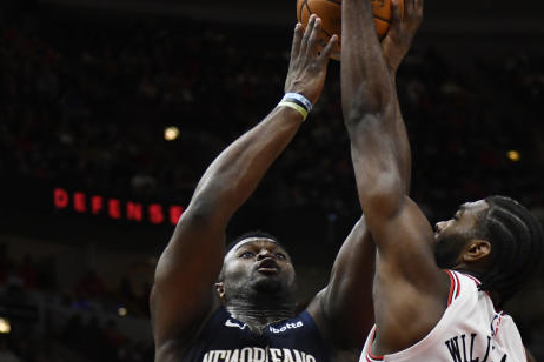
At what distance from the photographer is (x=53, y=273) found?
29136 mm

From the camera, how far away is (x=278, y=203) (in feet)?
94.4

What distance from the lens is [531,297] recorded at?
32.7m

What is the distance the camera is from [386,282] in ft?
15.9

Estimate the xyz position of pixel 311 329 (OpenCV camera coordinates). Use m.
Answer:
(0.16, 0.59, 5.81)

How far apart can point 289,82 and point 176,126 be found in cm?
2555

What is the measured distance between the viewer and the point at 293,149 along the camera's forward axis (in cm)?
3046

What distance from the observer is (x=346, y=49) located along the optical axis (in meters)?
5.33

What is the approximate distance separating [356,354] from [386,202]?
1.12 meters

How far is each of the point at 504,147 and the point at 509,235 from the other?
27.6 m

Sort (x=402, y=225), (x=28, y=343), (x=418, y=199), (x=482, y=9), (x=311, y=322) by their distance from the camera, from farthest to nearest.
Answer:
(x=482, y=9) > (x=418, y=199) > (x=28, y=343) > (x=311, y=322) > (x=402, y=225)

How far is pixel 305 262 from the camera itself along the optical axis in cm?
2889

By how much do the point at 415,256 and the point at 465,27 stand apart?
31623 millimetres

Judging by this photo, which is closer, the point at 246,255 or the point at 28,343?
the point at 246,255

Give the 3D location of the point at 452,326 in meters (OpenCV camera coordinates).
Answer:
(0.60, 0.48, 4.87)

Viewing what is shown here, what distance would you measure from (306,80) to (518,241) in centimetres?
112

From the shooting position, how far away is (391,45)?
594 centimetres

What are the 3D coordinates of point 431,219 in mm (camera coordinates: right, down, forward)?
(3151, 755, 28994)

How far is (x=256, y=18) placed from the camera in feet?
114

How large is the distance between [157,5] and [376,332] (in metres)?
29.9

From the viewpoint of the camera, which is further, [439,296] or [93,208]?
[93,208]

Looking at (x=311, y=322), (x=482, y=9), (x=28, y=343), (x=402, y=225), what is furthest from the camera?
(x=482, y=9)

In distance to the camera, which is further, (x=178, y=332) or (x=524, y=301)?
(x=524, y=301)
